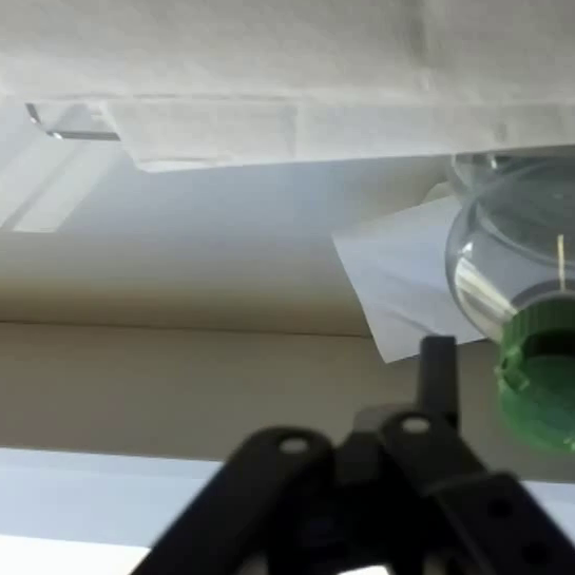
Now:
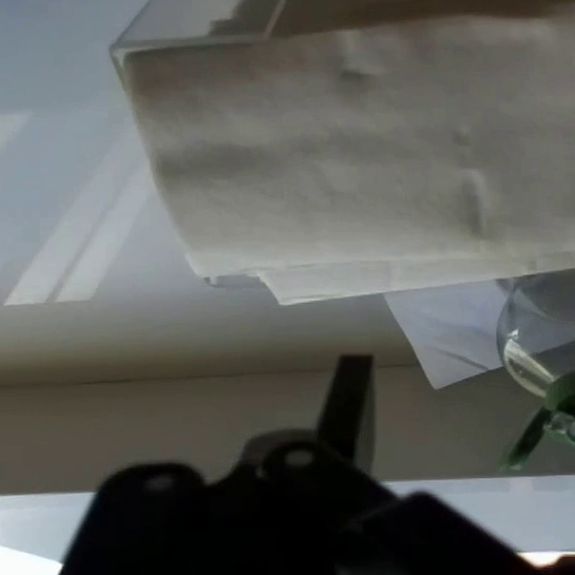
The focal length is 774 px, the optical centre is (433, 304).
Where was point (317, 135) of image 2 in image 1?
out of view
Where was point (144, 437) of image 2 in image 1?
[38, 389]
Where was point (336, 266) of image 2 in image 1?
[212, 106]
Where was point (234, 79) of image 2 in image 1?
out of view
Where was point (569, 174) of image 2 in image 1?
out of view
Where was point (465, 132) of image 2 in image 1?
out of view
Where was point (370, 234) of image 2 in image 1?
[258, 46]
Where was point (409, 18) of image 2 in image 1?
out of view
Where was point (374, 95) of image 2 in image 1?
out of view
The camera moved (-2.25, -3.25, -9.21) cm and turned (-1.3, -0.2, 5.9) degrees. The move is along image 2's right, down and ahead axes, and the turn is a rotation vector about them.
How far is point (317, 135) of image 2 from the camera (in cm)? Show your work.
Same point in image 1: out of view, so can't triangulate
Depth ≈ 24.1 cm
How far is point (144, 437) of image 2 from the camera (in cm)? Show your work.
Same point in image 1: (38, 389)
Lens distortion: small
Without the rotation = (38, 389) rotated by (1.3, 0.2, -5.9) degrees = (52, 411)
Parallax in x = 52 - 144 = -92 px
Pixels from centre = 52 - 433 = -381 px
Depth = (focal length * move right - pixels from centre * move ahead) / parallax = (774 * (-2.25) - (-381) * (-9.21)) / (-92) = (-1741.5 - 3509.01) / (-92) = -5250.51 / (-92) = 57.1 cm
